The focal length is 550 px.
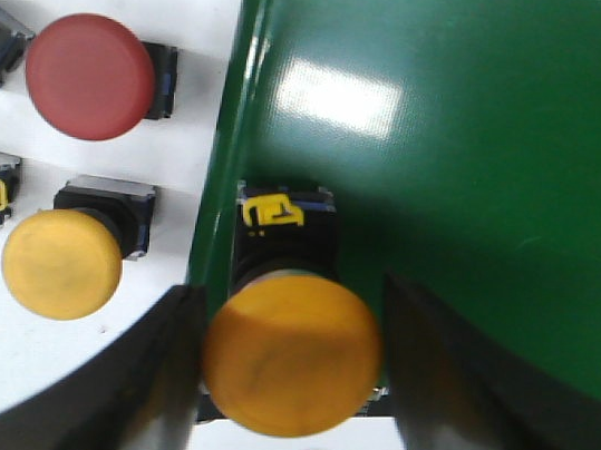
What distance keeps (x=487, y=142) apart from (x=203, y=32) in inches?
5.00

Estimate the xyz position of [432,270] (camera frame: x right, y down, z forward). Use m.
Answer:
(0.047, 0.016, 0.198)

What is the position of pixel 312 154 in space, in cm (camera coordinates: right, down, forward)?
(0.4, -2.4, 18.2)

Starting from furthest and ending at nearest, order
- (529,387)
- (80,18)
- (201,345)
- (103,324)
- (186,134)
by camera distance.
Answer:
1. (103,324)
2. (186,134)
3. (80,18)
4. (201,345)
5. (529,387)

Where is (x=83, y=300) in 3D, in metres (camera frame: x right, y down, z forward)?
(-0.072, 0.025, 0.184)

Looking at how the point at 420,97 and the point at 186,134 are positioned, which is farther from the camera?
the point at 186,134

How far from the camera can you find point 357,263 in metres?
0.195

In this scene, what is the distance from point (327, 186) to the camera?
0.186m

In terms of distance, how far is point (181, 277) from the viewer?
26.3 cm

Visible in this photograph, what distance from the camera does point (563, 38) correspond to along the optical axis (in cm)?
17.9

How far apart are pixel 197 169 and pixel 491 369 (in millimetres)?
186

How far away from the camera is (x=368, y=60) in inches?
6.91

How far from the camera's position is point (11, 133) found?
9.34 inches

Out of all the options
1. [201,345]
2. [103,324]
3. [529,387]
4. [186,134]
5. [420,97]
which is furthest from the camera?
[103,324]

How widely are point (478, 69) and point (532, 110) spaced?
2.4 cm

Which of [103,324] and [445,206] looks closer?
[445,206]

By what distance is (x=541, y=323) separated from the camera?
0.682 feet

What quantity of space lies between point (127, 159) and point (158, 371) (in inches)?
6.76

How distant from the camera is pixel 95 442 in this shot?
0.221 ft

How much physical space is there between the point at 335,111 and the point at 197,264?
0.071 m

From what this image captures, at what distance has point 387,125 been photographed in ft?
0.597

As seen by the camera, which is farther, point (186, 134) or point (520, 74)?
point (186, 134)
